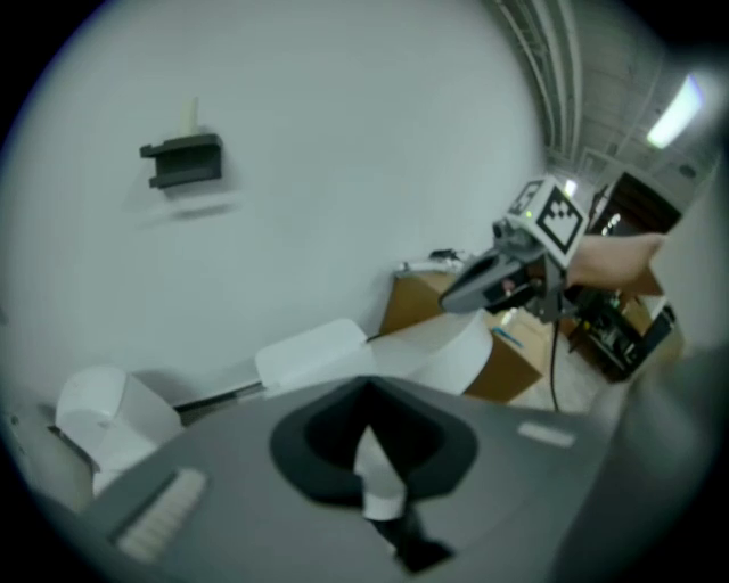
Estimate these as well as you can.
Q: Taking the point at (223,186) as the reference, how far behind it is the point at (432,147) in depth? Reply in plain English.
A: 26.9 centimeters.
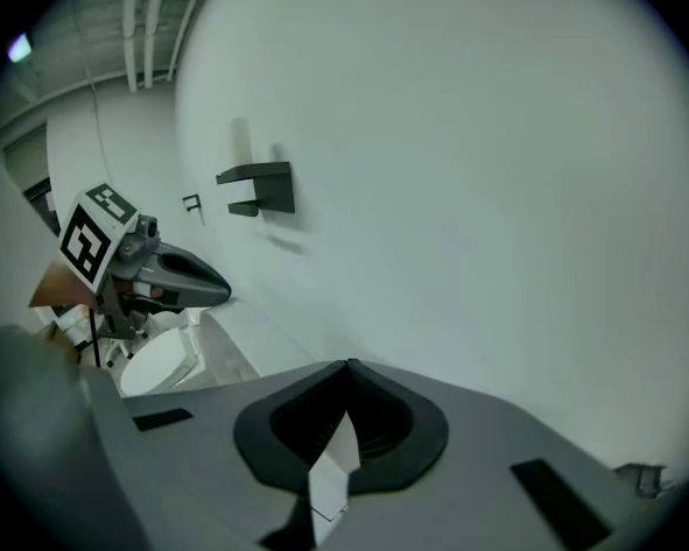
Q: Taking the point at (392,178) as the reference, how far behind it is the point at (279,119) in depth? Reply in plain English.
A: 6.3 centimeters.
